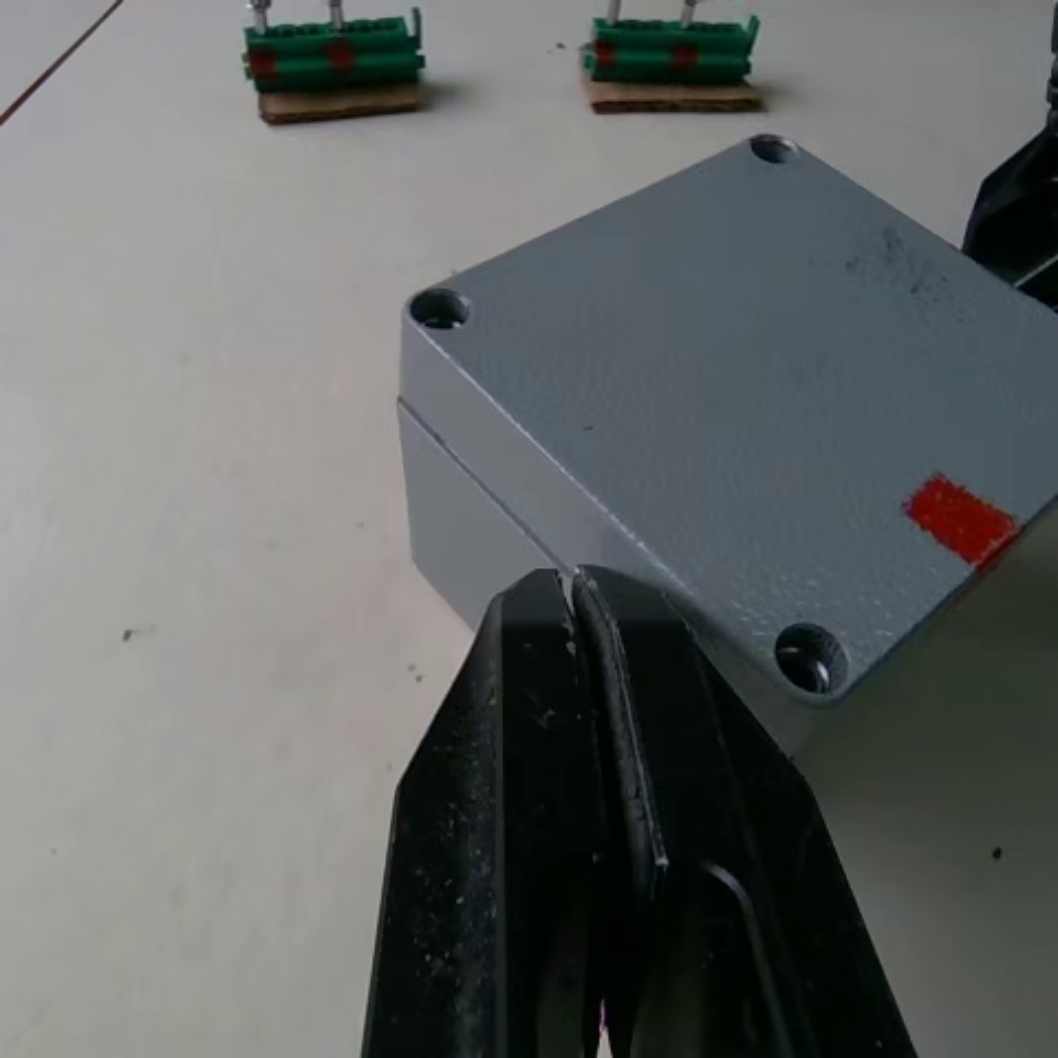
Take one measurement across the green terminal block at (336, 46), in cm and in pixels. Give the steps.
True span: about 4.4 cm
Edges: (247, 49), (419, 44)
Span in the image = sqrt((419 - 247)^2 + (49 - 44)^2) = 172 px
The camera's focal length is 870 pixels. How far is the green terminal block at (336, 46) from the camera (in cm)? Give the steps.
Depth = focal length * true span / span in the image = 870 * 4.4 / 172 = 22.3 cm
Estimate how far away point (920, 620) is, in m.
0.096
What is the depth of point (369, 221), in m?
0.208
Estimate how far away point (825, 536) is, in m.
0.100
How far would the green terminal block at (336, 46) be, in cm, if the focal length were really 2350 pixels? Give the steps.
Depth = focal length * true span / span in the image = 2350 * 4.4 / 172 = 60.1 cm
